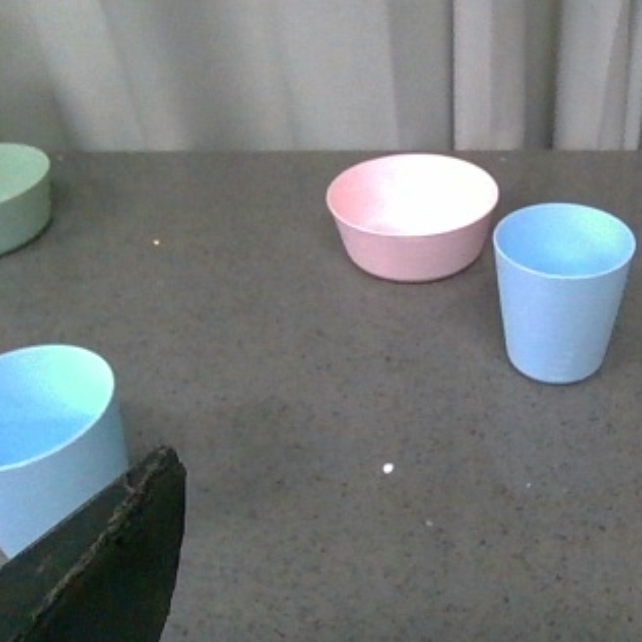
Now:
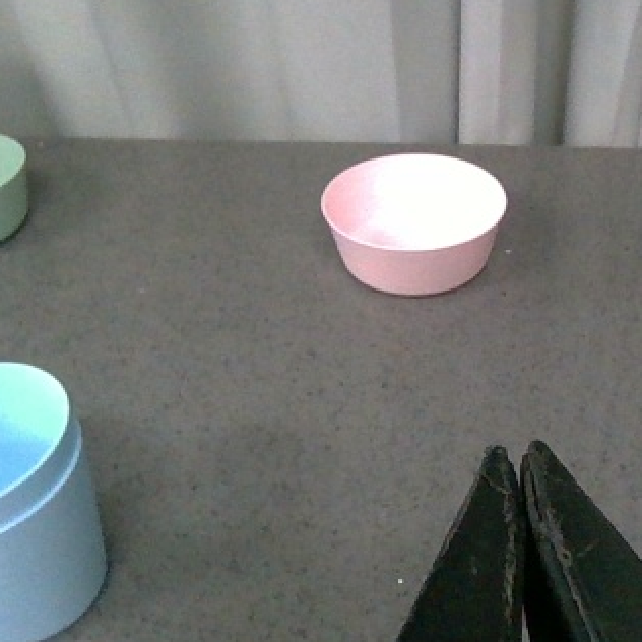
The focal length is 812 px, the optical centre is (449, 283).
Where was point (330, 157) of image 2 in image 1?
[333, 162]
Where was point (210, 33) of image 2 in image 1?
[219, 49]
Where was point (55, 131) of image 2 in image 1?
[74, 145]
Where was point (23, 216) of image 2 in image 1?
[47, 219]
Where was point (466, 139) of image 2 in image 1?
[461, 145]
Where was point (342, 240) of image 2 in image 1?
[346, 231]
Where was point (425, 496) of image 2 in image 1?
[427, 452]
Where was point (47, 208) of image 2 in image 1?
[68, 213]
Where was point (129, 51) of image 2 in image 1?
[143, 68]
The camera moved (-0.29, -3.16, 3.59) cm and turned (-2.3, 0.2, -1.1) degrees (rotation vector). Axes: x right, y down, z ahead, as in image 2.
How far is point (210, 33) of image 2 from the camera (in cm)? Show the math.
Same point in image 1: (219, 49)
Lens distortion: small
With the camera's turn undone = (219, 49) rotated by (2.3, -0.2, 1.1) degrees = (218, 9)
Disparity in y = 9 - 33 = -24 px
Pixels from centre = 9 - 283 = -274 px
Depth = (focal length × move down - pixels from centre × move ahead) / disparity = (812 × (-3.16) - (-274) × 3.59) / (-24) = (-2565.92 - (-983.66)) / (-24) = -1582.26 / (-24) = 65.9 cm
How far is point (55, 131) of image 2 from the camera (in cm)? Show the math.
Same point in image 1: (74, 145)
Lens distortion: small
With the camera's turn undone = (74, 145) rotated by (2.3, -0.2, 1.1) degrees = (71, 104)
Disparity in y = 104 - 131 = -27 px
Pixels from centre = 104 - 283 = -179 px
Depth = (focal length × move down - pixels from centre × move ahead) / disparity = (812 × (-3.16) - (-179) × 3.59) / (-27) = (-2565.92 - (-642.61)) / (-27) = -1923.31 / (-27) = 71.2 cm
